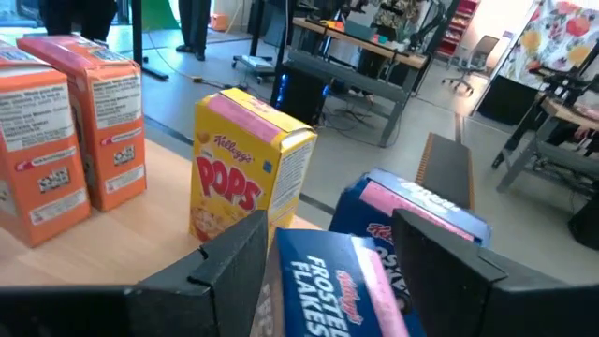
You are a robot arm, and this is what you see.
Would moving the gripper ahead by 0.2 m leave its fingertips short of the yellow cereal box near [253, 141]? Answer in JSON.

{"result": false}

Imagine someone sliding the orange box near [105, 75] over to the blue box near [381, 193]. Right or left, in the image? Answer in JSON.

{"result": "right"}

Direction check: does moving the yellow cereal box near [253, 141] to the orange box near [105, 75] mean going left or right in the image? Answer in JSON.

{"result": "left"}

